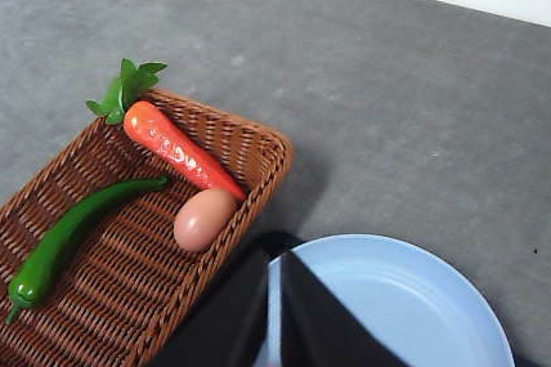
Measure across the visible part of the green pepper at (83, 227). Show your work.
Real size ≈ 14.2 cm
Opposite edges: (9, 297), (136, 179)
Size in pixels = √((136 - 9)² + (297 - 179)²) = 173 px
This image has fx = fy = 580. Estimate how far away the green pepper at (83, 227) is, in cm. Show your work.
Depth = focal length × real size / size in pixels = 580 × 14.2 / 173 = 47.6 cm
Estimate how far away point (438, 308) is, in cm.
42.8
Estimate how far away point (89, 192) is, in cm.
54.0
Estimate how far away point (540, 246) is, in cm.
47.1
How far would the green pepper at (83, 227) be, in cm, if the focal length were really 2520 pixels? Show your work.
Depth = focal length × real size / size in pixels = 2520 × 14.2 / 173 = 206.8 cm
